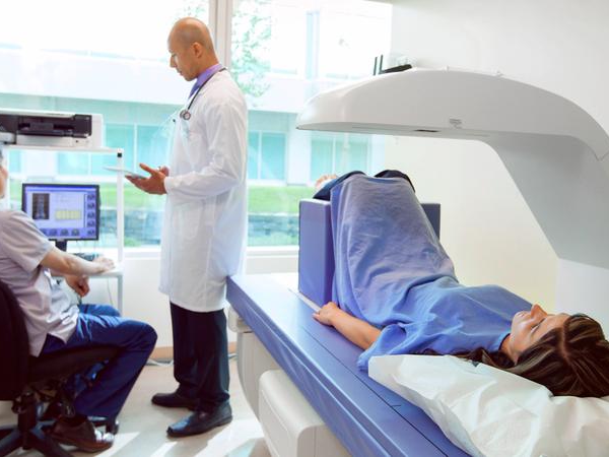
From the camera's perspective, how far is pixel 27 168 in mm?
3341

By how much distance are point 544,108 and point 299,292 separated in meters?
1.16

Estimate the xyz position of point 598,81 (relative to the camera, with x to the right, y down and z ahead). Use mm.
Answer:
(1118, -558, 2151)

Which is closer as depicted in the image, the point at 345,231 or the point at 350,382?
the point at 350,382

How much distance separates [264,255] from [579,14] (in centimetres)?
233

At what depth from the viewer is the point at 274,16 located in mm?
3757

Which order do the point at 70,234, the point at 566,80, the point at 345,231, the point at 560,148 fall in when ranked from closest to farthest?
the point at 560,148 < the point at 345,231 < the point at 566,80 < the point at 70,234

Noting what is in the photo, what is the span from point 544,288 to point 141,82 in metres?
2.56

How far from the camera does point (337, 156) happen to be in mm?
4120

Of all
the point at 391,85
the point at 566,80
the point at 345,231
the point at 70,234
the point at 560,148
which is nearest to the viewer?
the point at 391,85

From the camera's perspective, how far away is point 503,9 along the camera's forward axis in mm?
2646

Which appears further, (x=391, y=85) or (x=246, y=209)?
(x=246, y=209)

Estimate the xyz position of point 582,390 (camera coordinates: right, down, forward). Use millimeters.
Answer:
(529, 308, 1077)

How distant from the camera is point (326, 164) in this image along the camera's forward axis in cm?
409

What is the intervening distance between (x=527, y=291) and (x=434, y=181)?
0.94 metres

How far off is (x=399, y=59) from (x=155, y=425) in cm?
246

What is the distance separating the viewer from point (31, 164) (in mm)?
3336

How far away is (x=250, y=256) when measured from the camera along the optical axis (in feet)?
12.4

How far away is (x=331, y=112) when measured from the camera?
4.14ft

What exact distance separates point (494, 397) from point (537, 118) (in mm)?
684

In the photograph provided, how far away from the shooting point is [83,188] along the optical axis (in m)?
2.99

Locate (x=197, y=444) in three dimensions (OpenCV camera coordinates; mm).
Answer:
(-448, 904, 2413)

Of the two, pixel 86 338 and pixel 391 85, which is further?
pixel 86 338
